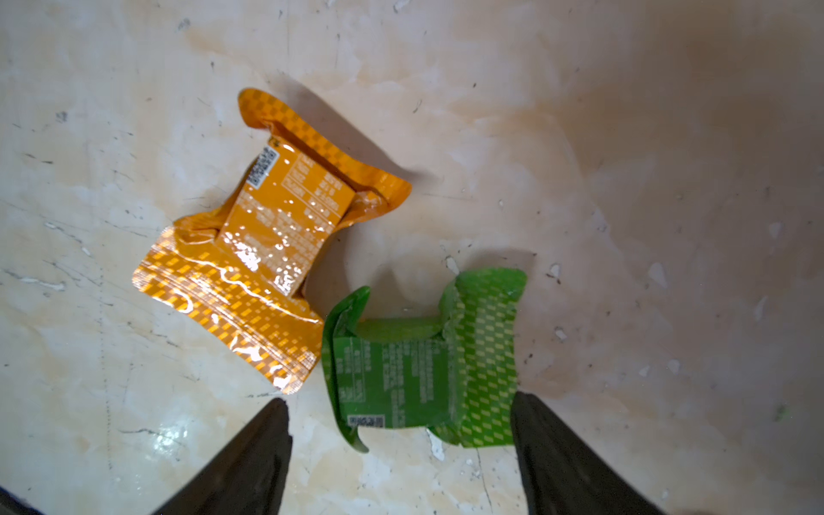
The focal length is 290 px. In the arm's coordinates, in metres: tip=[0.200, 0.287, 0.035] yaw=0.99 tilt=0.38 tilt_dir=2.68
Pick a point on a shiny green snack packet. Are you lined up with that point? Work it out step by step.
Shiny green snack packet: at (422, 365)
Going straight down, the gripper lands at: (404, 403)
Offset right in the image ~ 0.006 m
Offset up in the image ~ 0.013 m
Image right, in the arm's axes = (cos(yaw), sin(yaw)) = (cos(0.99), sin(0.99)) = (0.549, 0.836)
Image up, in the arm's axes = (-sin(yaw), cos(yaw)) = (-0.836, 0.549)
Move = offset right * image right + offset up * image up = 0.006 * (0.549, 0.836) + 0.013 * (-0.836, 0.549) = (-0.008, 0.012) m
Goal = tip + move = (0.200, 0.287) + (-0.008, 0.012) = (0.192, 0.299) m
Length of the move = sqrt((-0.008)**2 + 0.012**2) = 0.014 m
Lined up (within 0.02 m)? 0.014 < 0.02, so yes
